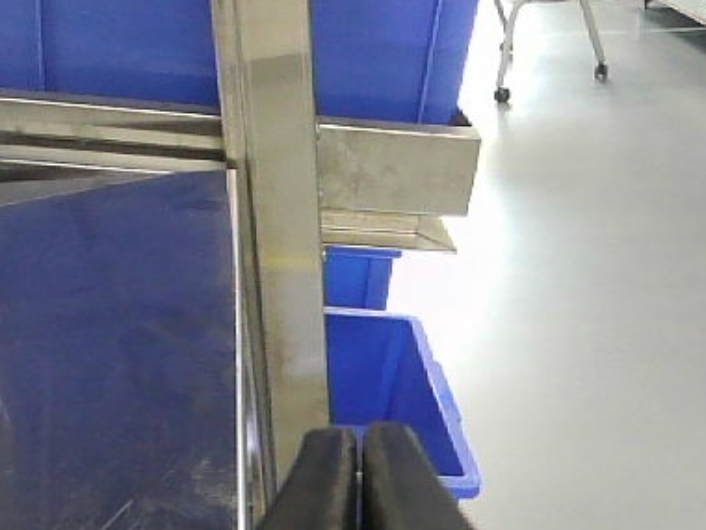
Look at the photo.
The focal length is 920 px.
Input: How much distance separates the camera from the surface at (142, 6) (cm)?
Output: ~68.1 cm
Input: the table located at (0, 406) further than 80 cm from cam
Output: Nope
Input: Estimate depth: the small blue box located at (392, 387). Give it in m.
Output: ~1.278 m
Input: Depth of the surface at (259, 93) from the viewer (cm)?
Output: ~62.2 cm
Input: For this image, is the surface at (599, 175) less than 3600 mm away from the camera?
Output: Yep
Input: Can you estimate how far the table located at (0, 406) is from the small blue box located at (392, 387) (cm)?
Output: ~91.0 cm
